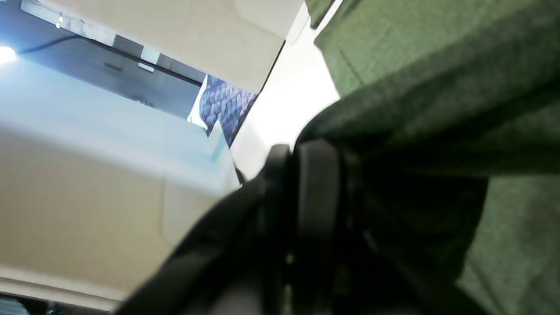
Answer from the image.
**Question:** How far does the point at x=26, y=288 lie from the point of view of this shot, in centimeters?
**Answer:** I'd estimate 39.1 cm.

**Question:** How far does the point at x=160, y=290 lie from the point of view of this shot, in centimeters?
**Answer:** I'd estimate 7.0 cm.

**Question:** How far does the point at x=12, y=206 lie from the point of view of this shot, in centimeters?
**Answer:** I'd estimate 47.2 cm.

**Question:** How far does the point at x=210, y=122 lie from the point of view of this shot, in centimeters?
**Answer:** I'd estimate 104.8 cm.

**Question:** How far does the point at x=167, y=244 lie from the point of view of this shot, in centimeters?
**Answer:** I'd estimate 52.3 cm.

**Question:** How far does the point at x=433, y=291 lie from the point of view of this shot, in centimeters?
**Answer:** I'd estimate 6.7 cm.

